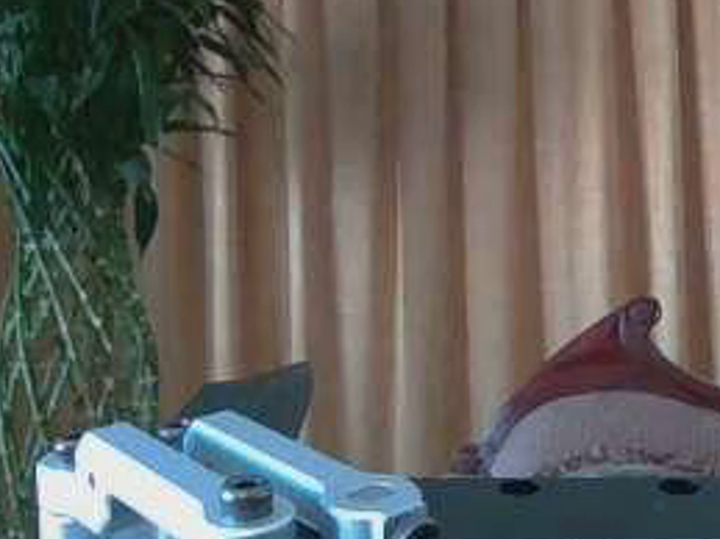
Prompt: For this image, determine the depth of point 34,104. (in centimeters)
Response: 199

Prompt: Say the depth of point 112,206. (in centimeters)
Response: 208

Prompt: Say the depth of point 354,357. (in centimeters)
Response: 266

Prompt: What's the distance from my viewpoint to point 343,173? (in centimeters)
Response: 263

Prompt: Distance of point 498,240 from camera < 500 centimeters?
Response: yes

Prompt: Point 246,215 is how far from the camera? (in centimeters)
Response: 270

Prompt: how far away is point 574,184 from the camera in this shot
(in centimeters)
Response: 245

